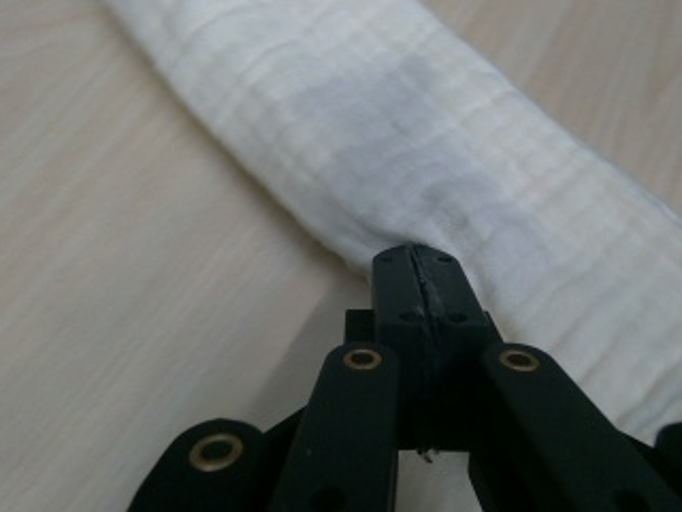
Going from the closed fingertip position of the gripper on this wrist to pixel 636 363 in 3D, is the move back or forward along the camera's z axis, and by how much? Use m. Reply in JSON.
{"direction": "back", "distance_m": 0.021}

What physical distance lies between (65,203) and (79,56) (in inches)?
2.03

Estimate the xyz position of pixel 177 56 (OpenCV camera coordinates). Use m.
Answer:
(-0.043, -0.053, 0.126)

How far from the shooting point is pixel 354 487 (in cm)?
4.8

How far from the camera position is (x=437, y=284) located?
8.7cm

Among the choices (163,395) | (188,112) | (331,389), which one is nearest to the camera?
(331,389)

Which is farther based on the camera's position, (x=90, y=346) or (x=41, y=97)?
(x=41, y=97)

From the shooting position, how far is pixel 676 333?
94mm

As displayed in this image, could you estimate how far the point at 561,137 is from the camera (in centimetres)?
12.2

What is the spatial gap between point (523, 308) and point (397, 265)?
29 mm

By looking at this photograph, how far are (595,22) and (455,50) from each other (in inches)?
2.58

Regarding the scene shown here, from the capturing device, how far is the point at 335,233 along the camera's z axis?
102mm

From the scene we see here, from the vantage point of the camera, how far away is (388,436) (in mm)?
55

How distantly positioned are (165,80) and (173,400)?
8.6cm

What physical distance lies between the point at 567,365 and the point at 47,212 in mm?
131

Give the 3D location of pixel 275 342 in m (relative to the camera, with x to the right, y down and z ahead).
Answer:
(-0.015, 0.021, 0.113)

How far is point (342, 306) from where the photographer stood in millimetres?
114

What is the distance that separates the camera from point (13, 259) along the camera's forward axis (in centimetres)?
11.9

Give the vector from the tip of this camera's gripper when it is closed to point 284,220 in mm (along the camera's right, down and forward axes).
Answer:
(-31, -16, 6)

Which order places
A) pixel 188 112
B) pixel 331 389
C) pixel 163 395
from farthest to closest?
pixel 188 112 > pixel 163 395 > pixel 331 389

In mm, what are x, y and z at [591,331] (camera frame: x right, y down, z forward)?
(53, 16, 94)

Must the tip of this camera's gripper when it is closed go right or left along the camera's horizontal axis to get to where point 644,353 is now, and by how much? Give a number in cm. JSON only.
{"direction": "right", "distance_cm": 4.6}

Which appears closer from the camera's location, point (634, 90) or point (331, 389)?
point (331, 389)

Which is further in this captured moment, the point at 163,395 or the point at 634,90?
the point at 634,90

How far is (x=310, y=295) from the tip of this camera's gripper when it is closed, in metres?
0.025

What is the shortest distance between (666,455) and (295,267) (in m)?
0.087

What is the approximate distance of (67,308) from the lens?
115 millimetres
